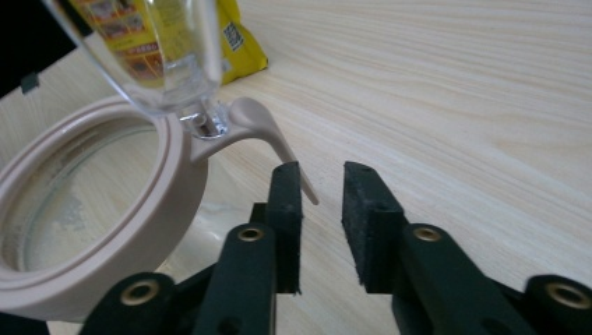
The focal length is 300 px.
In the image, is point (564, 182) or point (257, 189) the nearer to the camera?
point (564, 182)

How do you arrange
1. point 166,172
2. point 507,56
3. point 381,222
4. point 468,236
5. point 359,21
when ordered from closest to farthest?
1. point 381,222
2. point 166,172
3. point 468,236
4. point 507,56
5. point 359,21

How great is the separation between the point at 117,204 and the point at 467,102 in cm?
24.9

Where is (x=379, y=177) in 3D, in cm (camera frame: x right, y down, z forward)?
(2.5, 0.3, 9.1)

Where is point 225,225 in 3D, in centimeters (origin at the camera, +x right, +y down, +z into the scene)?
(-4.3, 3.6, 18.6)

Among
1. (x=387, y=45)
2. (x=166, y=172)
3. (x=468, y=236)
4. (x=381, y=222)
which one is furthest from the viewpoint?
(x=387, y=45)

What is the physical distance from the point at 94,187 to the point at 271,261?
0.781ft

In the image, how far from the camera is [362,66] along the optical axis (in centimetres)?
23.4

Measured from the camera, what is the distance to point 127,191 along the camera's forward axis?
8.92 inches

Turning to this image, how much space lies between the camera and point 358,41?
254 mm

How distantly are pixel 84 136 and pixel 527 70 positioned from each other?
25.7cm

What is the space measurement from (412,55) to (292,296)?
189 millimetres

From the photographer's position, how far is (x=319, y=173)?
18.8 centimetres

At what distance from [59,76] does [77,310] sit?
0.41m

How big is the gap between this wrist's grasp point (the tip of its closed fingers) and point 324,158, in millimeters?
83

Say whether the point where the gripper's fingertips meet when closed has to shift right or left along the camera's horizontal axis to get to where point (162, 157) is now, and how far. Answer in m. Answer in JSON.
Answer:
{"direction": "left", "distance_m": 0.052}

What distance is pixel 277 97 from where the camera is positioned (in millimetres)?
242

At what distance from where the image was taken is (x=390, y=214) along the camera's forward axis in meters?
0.07

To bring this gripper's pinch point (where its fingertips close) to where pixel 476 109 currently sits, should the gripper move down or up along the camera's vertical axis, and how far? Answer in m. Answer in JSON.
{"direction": "up", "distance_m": 0.042}

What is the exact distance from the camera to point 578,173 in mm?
146

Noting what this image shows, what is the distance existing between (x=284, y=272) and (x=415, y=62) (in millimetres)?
201

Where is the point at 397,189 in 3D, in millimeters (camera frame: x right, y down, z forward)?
(57, 12, 168)

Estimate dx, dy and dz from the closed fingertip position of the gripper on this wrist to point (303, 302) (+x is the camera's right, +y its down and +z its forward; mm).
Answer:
(-5, 59, 36)

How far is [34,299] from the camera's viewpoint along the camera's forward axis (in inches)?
3.11

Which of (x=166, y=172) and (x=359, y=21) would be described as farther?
(x=359, y=21)

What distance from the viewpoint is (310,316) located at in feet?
0.47

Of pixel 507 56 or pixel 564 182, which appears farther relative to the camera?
pixel 507 56
